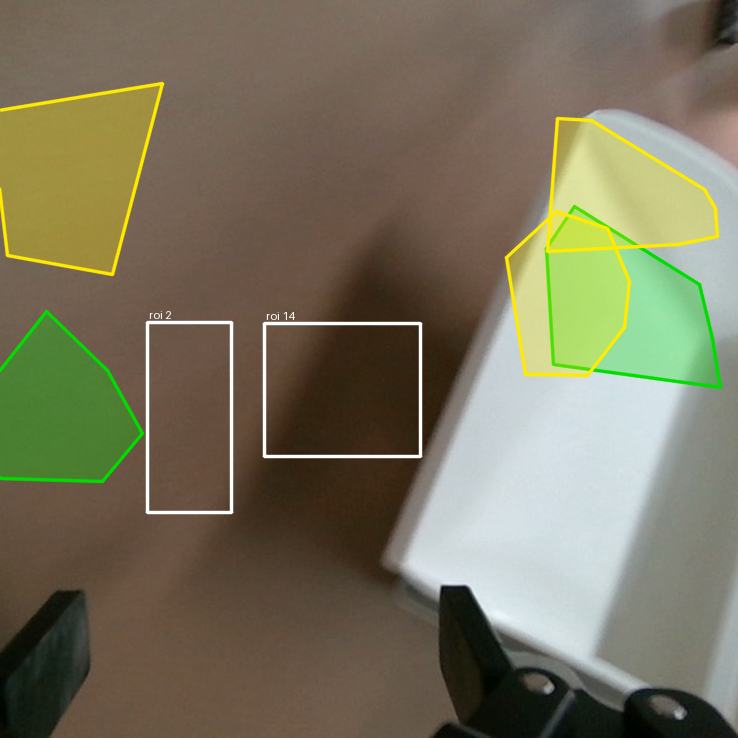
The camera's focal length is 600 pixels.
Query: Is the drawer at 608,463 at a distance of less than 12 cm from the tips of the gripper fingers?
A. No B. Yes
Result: A
